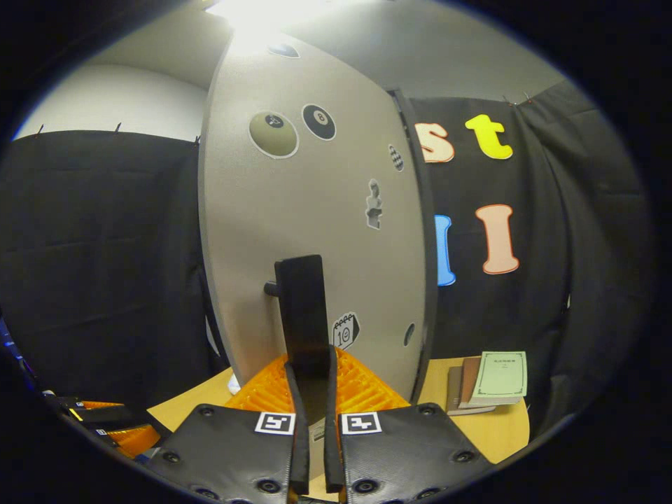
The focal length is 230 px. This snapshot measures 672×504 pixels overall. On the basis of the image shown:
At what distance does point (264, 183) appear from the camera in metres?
0.133

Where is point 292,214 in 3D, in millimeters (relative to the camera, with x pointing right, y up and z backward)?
(-30, 30, -151)

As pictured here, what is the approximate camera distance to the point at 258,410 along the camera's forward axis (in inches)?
2.72

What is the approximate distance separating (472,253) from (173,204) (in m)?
1.175

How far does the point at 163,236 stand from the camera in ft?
2.082

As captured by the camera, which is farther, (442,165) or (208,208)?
(442,165)

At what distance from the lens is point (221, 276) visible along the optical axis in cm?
10.8

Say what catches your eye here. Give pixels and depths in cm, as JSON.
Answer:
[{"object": "door handle", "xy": [302, 308], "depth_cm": 11.8}]

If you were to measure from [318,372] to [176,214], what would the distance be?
846 mm

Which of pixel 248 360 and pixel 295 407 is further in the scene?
pixel 248 360

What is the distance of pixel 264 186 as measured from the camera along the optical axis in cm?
13.3

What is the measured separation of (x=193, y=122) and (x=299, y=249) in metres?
1.453

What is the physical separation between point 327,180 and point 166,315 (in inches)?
32.66

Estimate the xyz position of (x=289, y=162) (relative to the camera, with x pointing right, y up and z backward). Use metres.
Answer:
(-0.033, 0.075, -0.150)

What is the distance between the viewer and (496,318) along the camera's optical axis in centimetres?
74.8

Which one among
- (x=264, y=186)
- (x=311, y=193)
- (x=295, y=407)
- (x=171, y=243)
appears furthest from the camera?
(x=171, y=243)

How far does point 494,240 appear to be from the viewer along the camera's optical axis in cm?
73.5

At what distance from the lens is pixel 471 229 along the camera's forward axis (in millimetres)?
763
